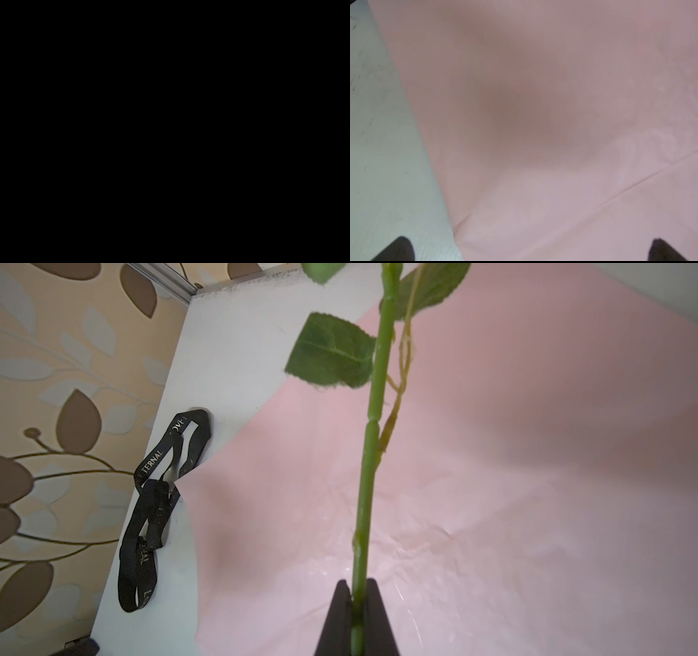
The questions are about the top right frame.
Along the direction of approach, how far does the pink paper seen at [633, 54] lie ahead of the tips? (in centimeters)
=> About 19.4 cm.
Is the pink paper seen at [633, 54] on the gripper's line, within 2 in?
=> No.
